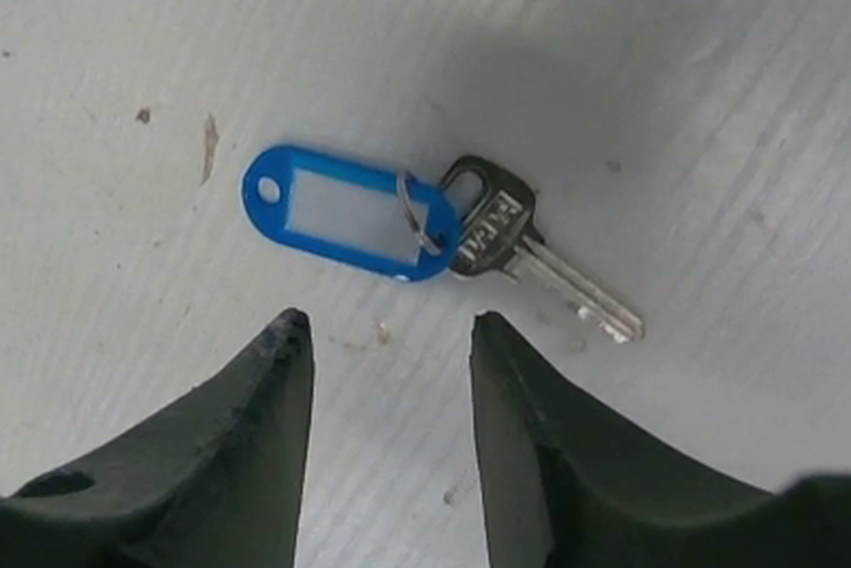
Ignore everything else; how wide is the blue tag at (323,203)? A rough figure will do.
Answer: 2 cm
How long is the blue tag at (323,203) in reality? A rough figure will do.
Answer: 5 cm
